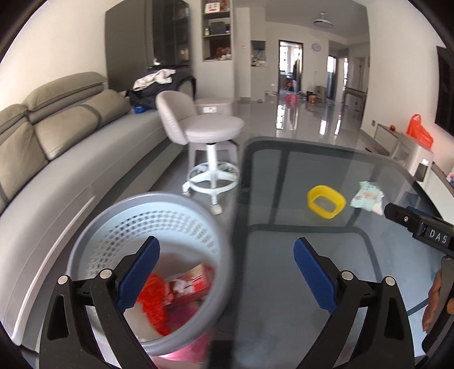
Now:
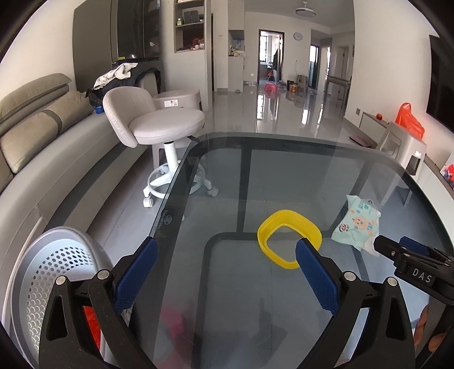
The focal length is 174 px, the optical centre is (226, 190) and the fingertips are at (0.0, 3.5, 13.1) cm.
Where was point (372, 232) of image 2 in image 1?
[376, 201]
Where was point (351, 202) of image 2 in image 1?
[362, 185]
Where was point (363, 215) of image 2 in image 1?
[370, 191]
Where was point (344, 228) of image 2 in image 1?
[358, 198]
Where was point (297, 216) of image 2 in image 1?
[330, 189]
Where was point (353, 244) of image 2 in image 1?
[365, 207]
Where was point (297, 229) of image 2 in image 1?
[331, 198]
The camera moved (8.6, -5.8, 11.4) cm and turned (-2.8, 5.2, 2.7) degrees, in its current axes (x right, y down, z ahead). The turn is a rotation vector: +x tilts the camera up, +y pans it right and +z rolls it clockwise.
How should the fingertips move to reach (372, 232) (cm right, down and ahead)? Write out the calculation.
Same point in image 1: (376, 201)
Lens distortion: too large to triangulate
Depth ≈ 16.1 cm
Right of the camera ≈ 18.8 cm
Down from the camera ≈ 5.5 cm
Offset = (right, down, depth) - fingertips = (18.8, 5.5, 16.1) - (0.0, 3.5, 13.1) = (18.8, 2.0, 3.0) cm
If I closed now, would that point be between the fingertips? no
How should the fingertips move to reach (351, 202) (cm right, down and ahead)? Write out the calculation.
Same point in image 1: (362, 185)
Lens distortion: too large to triangulate
Depth ≈ 21.1 cm
Right of the camera ≈ 18.5 cm
Down from the camera ≈ 1.9 cm
Offset = (right, down, depth) - fingertips = (18.5, 1.9, 21.1) - (0.0, 3.5, 13.1) = (18.5, -1.6, 8.0) cm
If I closed now, would that point be between the fingertips? no
